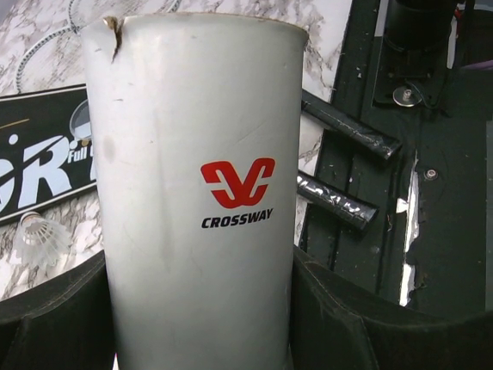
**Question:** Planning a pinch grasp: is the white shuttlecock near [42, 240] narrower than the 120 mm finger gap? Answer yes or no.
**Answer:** yes

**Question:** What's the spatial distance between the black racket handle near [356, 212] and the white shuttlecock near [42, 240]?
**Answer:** approximately 36.6 cm

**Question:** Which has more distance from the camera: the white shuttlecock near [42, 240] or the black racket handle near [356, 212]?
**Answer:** the white shuttlecock

